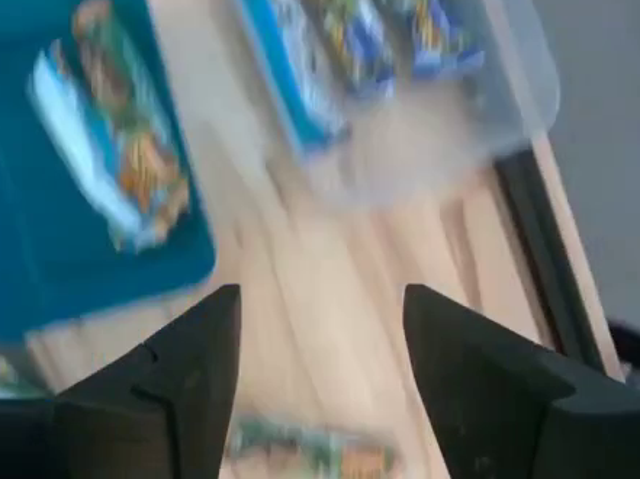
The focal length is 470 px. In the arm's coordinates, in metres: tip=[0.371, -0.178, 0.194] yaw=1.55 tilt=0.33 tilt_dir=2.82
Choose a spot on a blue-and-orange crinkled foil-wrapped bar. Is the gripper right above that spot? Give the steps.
Blue-and-orange crinkled foil-wrapped bar: at (343, 9)
Where the gripper would land: (263, 236)
Error right in the picture ≈ 0.045 m
Error up in the picture ≈ 0.140 m
Picture right, in the arm's axes = (cos(yaw), sin(yaw)) = (cos(1.55), sin(1.55)) = (0.021, 1.000)
Picture up, in the arm's axes = (-sin(yaw), cos(yaw)) = (-1.000, 0.021)
Move = error right × picture right + error up × picture up = 0.045 × (0.021, 1.000) + 0.140 × (-1.000, 0.021) = (-0.139, 0.048) m
New position = tip + move = (0.371, -0.178) + (-0.139, 0.048) = (0.232, -0.130) m
Length of the move = √((-0.139)² + 0.048²) = 0.147 m
Lined up (within 0.02 m)? 0.147 ≥ 0.02, so no
